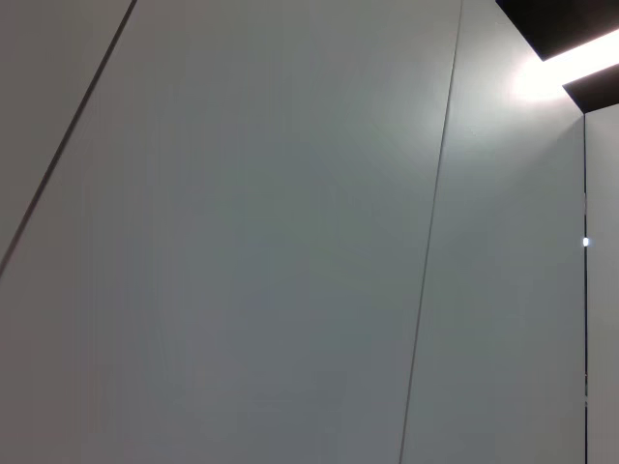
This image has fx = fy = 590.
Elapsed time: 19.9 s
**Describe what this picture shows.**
Large, plain grey panels separated by thin dark seams rise toward a dark area with a glowing white light strip at the top right.

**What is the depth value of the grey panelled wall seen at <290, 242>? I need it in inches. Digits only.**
20.6

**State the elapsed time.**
19.9 s

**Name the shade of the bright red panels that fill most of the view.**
They're not red; they're grey.

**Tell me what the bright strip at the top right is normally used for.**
Lighting the space

